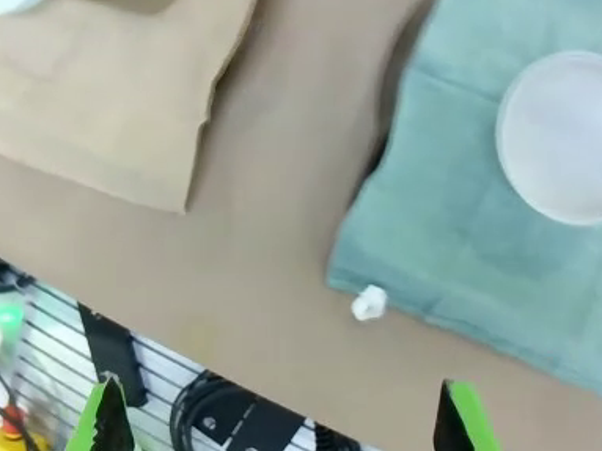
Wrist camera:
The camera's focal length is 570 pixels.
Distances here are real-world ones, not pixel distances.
The spot at pixel x=197, y=217 and the spot at pixel x=286, y=370 sit about 15.1 cm from each other.
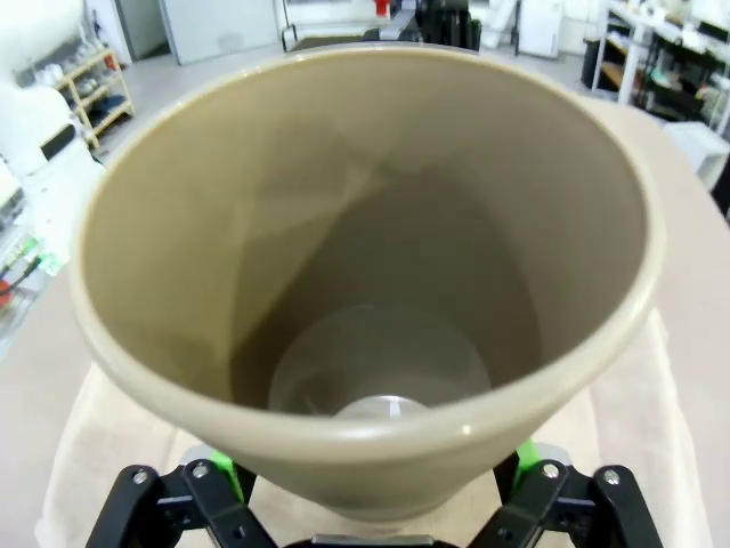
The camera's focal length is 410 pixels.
The spot at pixel x=53, y=464 and the spot at pixel x=359, y=22 sit about 389.3 cm from each other.
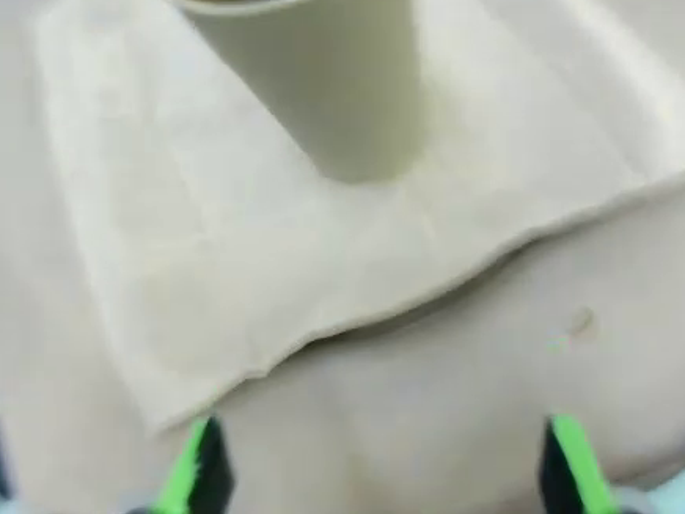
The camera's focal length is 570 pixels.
The spot at pixel x=263, y=488 and the spot at pixel x=80, y=403 sit about 13.1 cm from each other.
